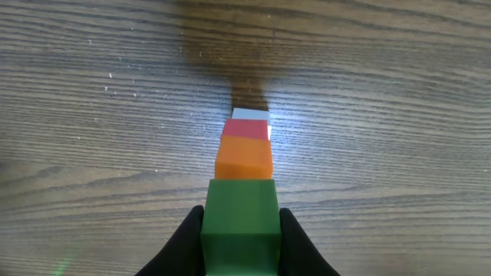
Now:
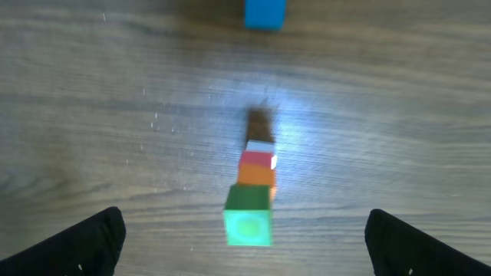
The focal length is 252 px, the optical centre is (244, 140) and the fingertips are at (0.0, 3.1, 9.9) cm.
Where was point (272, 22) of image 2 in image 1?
out of view
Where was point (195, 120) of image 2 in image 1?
[164, 81]
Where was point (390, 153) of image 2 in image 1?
[414, 121]
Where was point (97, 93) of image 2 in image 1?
[25, 43]
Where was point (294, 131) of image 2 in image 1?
[296, 93]
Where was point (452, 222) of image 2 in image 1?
[479, 202]
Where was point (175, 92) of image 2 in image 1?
[134, 41]
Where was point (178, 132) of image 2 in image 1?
[142, 97]
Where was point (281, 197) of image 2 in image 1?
[277, 177]
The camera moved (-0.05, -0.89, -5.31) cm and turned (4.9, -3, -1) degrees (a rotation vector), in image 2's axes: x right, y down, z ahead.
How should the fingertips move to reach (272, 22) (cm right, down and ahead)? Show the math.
In image 1: out of view, so can't triangulate
Depth ≈ 17.3 cm
Right of the camera = (x - centre x) × depth / focal length = (272 - 244) × 17.3 / 252 = 1.9 cm
Down from the camera = (y - centre y) × depth / focal length = (22 - 140) × 17.3 / 252 = -8.1 cm
From the fingertips = (right, down, depth) - fingertips = (1.9, -8.1, 17.3) - (0.0, 3.1, 9.9) = (1.9, -11.2, 7.4) cm
Between the fingers? no
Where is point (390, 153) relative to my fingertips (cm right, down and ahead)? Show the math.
In image 1: (414, 121)
Lens distortion: small
Corrected for the turn = (414, 121) rotated by (-4.9, 3, 1) degrees = (434, 145)
Disparity in x = 434 - 390 = 44 px
Pixels from centre = 434 - 244 = 190 px
Depth = (focal length × move right - pixels from centre × move ahead) / disparity = (252 × (-0.05) - 190 × (-5.31)) / 44 = (-12.6 - (-1008.9)) / 44 = 996.3 / 44 = 22.6 cm
Right of the camera ≈ 13.2 cm
Down from the camera ≈ 1.2 cm
From the fingertips = (right, down, depth) - fingertips = (13.2, 1.2, 22.6) - (0.0, 3.1, 9.9) = (13.2, -1.9, 12.7) cm
Between the fingers? no
